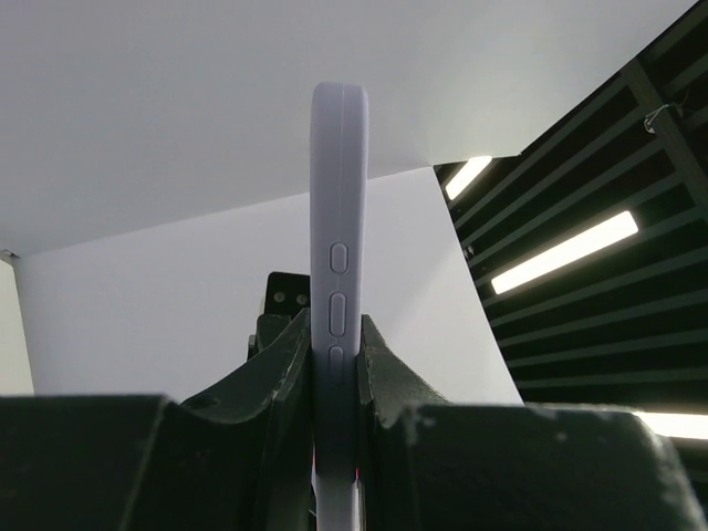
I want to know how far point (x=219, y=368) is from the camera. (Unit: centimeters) ~85.7 centimeters.
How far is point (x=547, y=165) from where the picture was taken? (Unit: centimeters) ~238.3 centimeters.
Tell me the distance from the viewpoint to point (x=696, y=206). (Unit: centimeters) ~163.0 centimeters.
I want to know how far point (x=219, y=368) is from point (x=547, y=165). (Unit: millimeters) ~2172 millimeters.
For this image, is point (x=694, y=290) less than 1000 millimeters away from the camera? No.
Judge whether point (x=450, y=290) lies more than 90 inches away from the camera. No.
